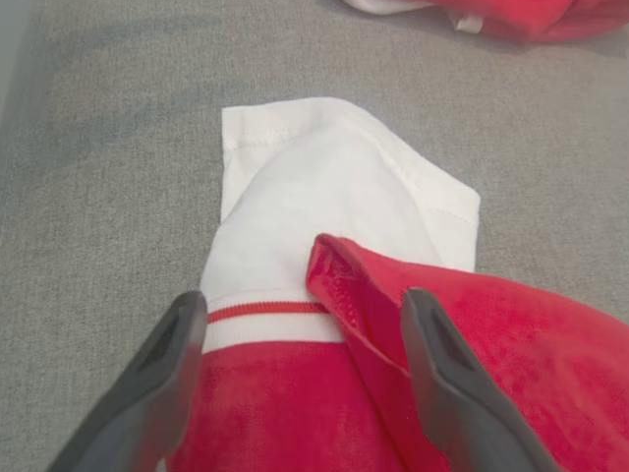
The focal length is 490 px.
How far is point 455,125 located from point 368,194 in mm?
93

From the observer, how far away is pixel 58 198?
17.5cm

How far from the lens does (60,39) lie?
0.675ft

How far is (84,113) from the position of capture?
0.191m

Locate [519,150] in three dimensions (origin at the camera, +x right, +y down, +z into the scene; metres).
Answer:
(0.101, -0.042, 0.244)

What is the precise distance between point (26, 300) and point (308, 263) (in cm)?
9.9

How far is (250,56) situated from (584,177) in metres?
0.179

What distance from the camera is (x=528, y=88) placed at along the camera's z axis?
271 mm

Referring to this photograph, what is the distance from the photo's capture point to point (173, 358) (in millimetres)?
86

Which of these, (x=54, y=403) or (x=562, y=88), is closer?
(x=54, y=403)

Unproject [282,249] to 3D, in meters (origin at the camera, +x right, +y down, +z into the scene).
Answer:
(-0.010, 0.004, 0.142)

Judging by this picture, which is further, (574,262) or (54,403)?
(574,262)

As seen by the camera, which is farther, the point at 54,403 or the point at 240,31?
the point at 240,31

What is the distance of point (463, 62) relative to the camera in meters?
0.263

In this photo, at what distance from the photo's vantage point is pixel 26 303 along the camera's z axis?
0.521 feet

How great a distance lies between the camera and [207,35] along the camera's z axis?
8.77 inches

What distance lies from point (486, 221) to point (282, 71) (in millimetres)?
115
